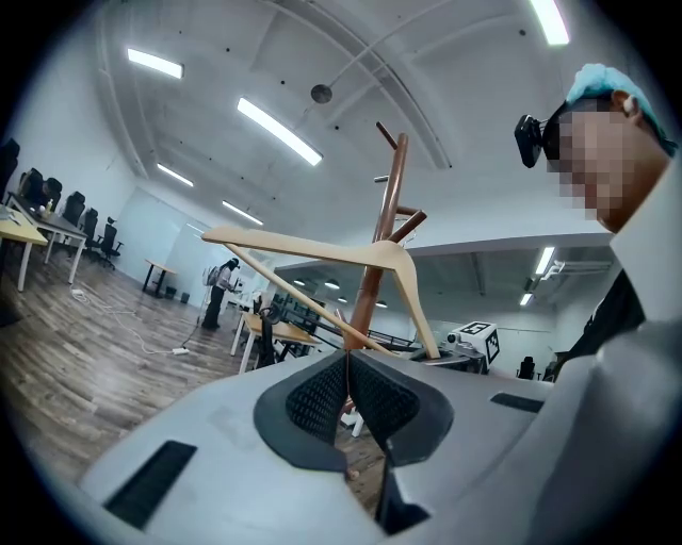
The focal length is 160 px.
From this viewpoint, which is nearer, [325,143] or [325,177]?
[325,143]

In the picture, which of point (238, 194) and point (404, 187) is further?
point (238, 194)

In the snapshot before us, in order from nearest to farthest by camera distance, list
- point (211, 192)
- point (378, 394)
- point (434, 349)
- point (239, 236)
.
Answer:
1. point (378, 394)
2. point (239, 236)
3. point (434, 349)
4. point (211, 192)

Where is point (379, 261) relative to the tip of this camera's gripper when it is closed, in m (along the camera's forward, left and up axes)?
(0.114, -0.044, 0.068)

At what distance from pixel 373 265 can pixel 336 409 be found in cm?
17.3

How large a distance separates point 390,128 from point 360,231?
1.655 metres

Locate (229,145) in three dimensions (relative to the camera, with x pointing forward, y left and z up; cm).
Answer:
(261.0, 255.8, 285.7)

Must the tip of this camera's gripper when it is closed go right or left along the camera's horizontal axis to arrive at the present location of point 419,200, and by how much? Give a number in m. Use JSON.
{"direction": "right", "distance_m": 1.036}

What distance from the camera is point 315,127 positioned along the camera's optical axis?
2.018 meters

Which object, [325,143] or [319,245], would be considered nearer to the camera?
[319,245]

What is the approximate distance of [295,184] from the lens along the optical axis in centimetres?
345.5

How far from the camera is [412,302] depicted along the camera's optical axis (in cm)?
23.6

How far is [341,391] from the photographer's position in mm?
94

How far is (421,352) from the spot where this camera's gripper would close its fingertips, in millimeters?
201

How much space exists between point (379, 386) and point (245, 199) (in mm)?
5965

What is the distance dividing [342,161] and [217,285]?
3.446m

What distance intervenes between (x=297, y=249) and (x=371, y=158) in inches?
112.21

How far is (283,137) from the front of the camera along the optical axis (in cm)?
150.7

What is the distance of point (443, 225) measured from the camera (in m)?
1.591

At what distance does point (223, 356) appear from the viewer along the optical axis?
1.935 meters

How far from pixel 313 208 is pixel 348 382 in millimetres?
4383

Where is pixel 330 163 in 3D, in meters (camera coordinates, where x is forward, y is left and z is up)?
(2.650, 0.229, 2.013)

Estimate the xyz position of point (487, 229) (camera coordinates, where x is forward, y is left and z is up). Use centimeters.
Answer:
(120.4, -137.4, 40.4)

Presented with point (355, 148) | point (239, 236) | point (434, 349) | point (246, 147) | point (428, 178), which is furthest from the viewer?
point (246, 147)

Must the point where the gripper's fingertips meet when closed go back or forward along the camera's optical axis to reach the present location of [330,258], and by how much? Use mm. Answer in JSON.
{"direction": "forward", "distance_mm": 85}

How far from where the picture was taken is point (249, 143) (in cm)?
253.8

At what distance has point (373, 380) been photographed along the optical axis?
8.0 centimetres
